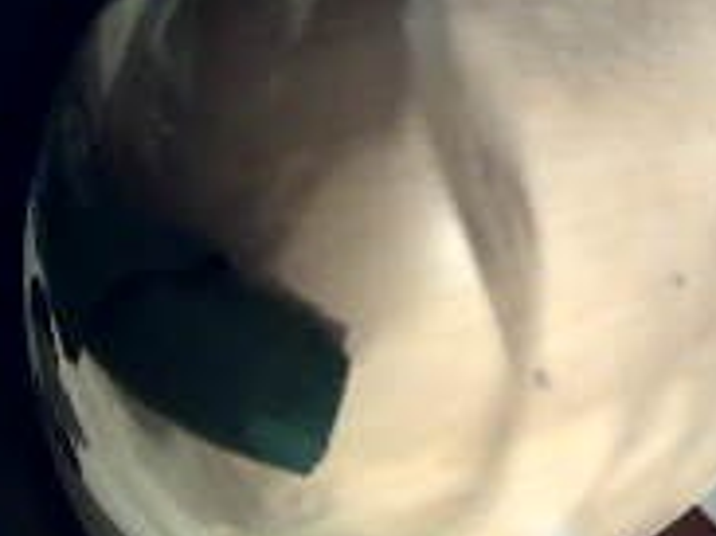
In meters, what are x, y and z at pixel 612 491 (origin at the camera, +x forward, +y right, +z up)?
(0.085, 0.105, -0.119)

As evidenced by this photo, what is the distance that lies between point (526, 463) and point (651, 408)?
2.38 inches

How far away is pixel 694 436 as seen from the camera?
0.070 meters

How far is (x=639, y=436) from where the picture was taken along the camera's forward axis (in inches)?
2.91

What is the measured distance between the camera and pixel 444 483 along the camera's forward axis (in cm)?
9.0

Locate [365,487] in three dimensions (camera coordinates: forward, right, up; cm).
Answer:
(9.5, -0.7, -7.3)

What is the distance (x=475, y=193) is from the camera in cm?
6.3

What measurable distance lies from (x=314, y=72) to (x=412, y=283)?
0.172 ft

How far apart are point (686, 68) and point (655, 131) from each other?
0.028 m

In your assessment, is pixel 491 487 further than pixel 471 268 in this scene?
Yes

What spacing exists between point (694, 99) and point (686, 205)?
37 mm

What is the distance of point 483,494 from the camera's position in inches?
3.55

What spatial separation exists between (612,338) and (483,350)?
4.4cm

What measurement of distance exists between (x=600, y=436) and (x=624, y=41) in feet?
0.462

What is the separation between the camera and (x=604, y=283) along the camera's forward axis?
6.1cm

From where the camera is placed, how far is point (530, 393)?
7.5 centimetres

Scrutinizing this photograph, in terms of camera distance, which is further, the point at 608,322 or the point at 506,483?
the point at 506,483

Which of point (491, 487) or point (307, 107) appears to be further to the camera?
point (491, 487)

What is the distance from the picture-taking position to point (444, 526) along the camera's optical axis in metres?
0.098

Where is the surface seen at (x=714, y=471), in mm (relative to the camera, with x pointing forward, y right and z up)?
(76, 235, -175)

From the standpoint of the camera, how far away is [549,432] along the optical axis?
7.8 cm
